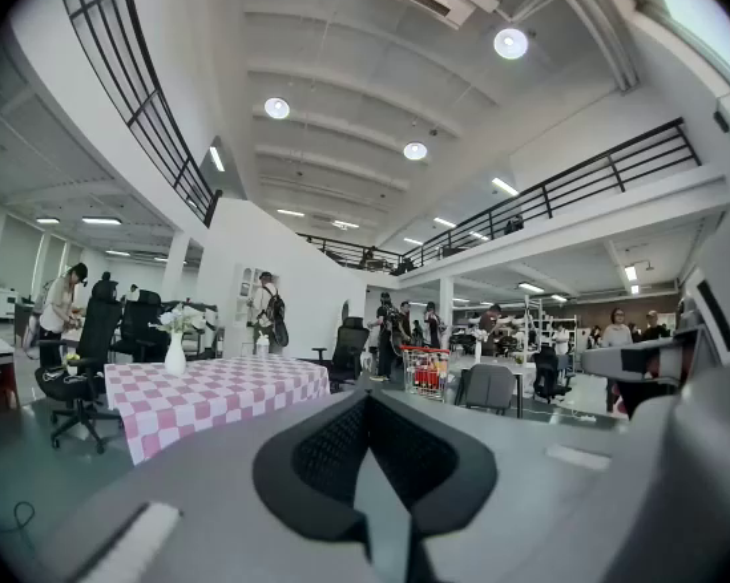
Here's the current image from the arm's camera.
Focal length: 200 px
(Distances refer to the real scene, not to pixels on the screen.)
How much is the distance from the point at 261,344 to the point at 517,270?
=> It's about 4.75 m.
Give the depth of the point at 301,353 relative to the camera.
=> 3.99 m from the camera.
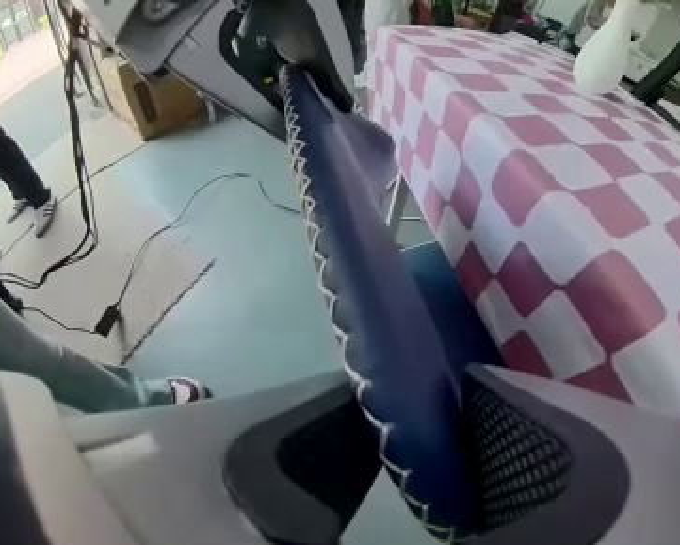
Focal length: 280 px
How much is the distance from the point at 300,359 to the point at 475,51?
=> It's about 0.92 m.
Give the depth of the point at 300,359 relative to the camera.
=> 0.89 m from the camera.
